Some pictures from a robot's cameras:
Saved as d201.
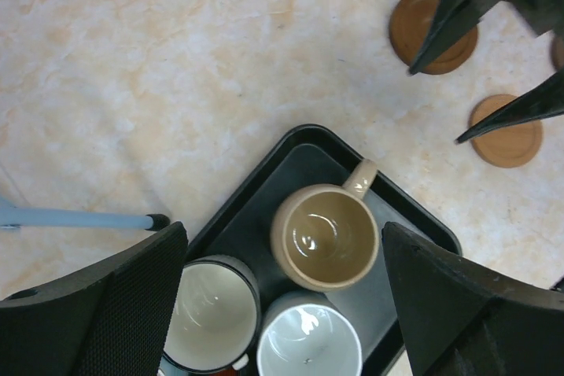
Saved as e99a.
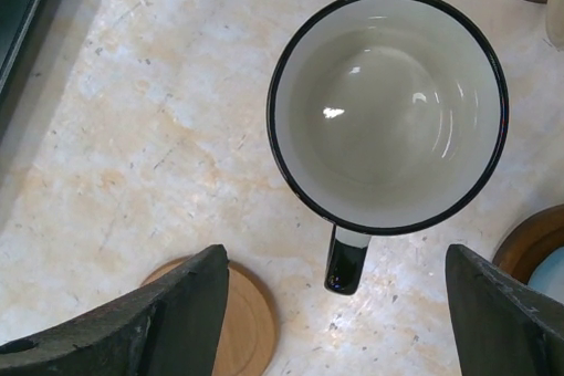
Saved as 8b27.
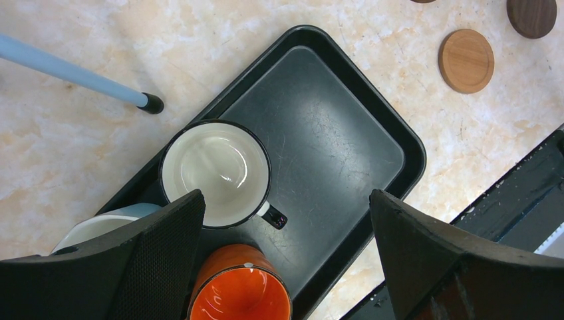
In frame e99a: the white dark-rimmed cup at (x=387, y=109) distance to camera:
27.1cm.
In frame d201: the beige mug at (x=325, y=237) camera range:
33.7cm.
